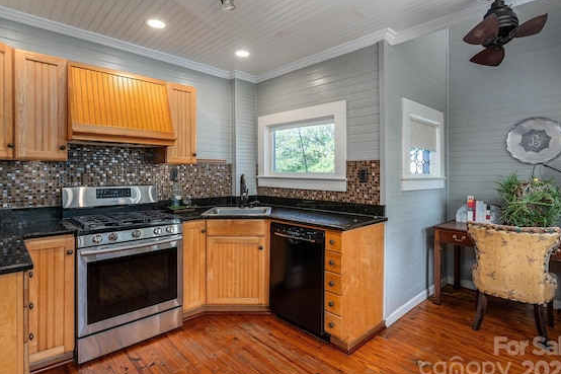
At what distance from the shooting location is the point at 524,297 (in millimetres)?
2514

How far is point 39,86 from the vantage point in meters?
2.28

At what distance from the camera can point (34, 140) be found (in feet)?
7.41

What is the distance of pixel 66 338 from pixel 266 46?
294 centimetres

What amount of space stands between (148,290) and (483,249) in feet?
9.35

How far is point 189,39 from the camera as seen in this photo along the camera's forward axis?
2807 millimetres

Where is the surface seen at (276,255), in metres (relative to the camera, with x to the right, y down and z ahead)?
(-0.03, 0.64, 2.87)

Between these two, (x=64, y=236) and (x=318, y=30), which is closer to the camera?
(x=64, y=236)

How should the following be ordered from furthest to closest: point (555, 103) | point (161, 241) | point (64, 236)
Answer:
point (555, 103) > point (161, 241) > point (64, 236)

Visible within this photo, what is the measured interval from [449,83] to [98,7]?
375 centimetres

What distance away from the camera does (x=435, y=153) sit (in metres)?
3.65

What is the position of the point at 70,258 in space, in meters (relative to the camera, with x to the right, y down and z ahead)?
(-1.50, 0.51, 2.16)

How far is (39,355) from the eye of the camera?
2081 mm

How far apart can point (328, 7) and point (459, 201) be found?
2811 millimetres

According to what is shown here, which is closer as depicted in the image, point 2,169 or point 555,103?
point 2,169

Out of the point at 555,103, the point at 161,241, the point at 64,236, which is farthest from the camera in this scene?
the point at 555,103

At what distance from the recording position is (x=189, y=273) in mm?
2809

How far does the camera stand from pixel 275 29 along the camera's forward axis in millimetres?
2626

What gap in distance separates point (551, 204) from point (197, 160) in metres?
3.51

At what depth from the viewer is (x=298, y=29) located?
2.62 meters

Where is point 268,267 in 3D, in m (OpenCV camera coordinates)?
(-0.11, 0.77, 2.96)

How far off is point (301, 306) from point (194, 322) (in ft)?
3.29
